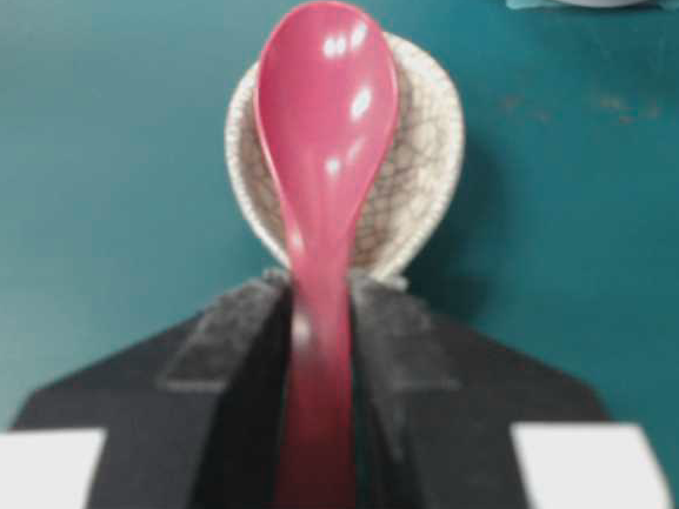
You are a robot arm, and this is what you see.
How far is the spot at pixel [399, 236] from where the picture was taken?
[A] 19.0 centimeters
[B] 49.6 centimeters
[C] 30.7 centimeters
A
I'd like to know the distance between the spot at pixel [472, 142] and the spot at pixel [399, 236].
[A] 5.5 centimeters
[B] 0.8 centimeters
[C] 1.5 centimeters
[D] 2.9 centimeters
A
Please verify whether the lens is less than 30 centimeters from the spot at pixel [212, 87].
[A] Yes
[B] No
A
